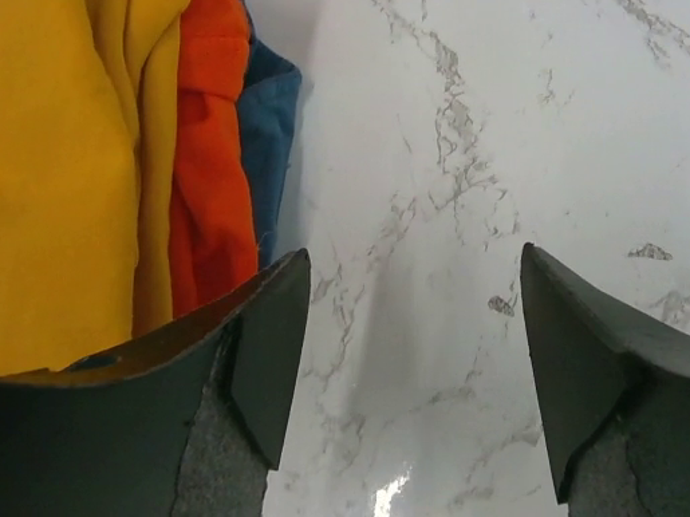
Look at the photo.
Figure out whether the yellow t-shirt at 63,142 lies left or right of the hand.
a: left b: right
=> a
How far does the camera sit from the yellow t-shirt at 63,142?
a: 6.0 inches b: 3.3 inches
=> a
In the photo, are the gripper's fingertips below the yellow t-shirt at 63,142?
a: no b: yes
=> b
